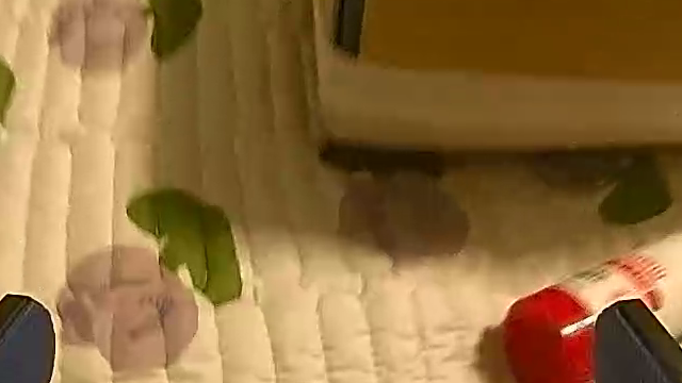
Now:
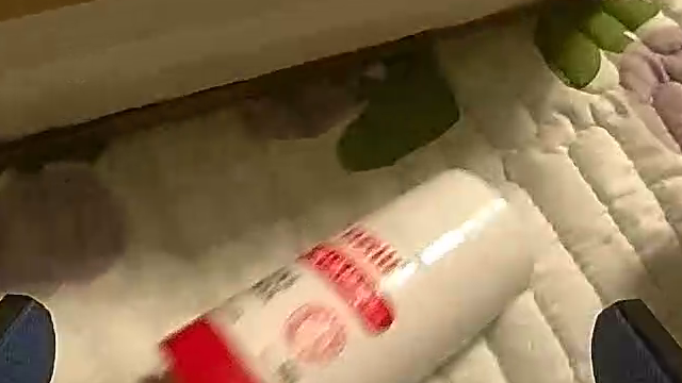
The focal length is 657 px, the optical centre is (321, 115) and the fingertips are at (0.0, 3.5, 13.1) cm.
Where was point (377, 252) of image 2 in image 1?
[654, 267]
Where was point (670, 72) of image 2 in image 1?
out of view
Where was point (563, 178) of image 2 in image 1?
out of view
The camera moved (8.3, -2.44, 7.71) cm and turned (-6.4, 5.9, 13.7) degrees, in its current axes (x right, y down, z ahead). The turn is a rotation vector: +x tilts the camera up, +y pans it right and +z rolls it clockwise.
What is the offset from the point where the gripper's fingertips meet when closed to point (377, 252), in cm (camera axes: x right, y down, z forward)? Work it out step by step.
In image 1: (654, 267)
Lens distortion: too large to triangulate
Depth by eye: about 12.9 cm
Right of the camera = (x - centre x) * depth / focal length = (377 - 321) * 12.9 / 657 = 1.1 cm
Down from the camera = (y - centre y) * depth / focal length = (252 - 115) * 12.9 / 657 = 2.7 cm
Offset = (right, down, depth) - fingertips = (1.1, 2.7, 12.9) - (0.0, 3.5, 13.1) = (1.1, -0.8, -0.2) cm
Between the fingers? yes
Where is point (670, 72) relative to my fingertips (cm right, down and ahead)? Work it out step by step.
In image 1: out of view, so can't triangulate
Depth by eye: about 17.2 cm
Right of the camera: about 10.2 cm
Down from the camera: about -1.2 cm
Offset = (right, down, depth) - fingertips = (10.2, -1.2, 17.2) - (0.0, 3.5, 13.1) = (10.2, -4.7, 4.1) cm
Between the fingers? no
